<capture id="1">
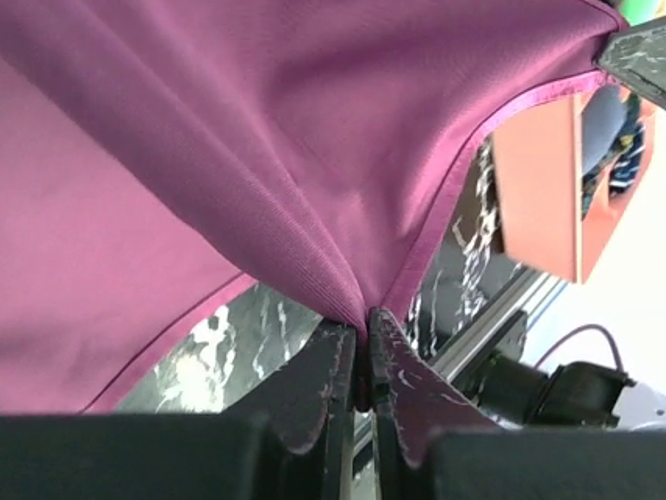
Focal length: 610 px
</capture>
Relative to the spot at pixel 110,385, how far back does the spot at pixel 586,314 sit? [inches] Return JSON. {"value_in": 23.3}
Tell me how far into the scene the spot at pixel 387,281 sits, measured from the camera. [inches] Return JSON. {"value_in": 7.4}
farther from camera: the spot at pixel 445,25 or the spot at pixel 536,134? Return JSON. {"value": "spot at pixel 536,134"}
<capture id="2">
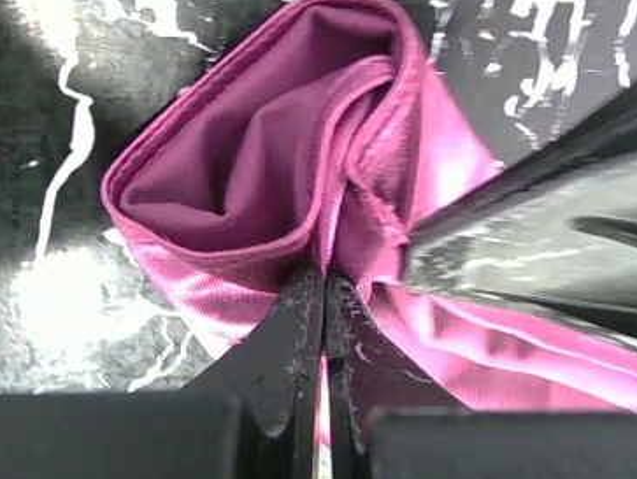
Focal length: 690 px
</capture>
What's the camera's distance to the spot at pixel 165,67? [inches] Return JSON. {"value_in": 5.7}
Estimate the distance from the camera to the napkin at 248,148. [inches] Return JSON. {"value_in": 5.5}
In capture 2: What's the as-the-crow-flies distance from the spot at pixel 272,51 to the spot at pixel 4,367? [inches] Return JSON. {"value_in": 3.6}
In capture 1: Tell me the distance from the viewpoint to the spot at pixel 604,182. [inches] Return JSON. {"value_in": 23.3}
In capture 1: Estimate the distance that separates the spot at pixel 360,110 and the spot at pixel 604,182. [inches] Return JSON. {"value_in": 17.3}
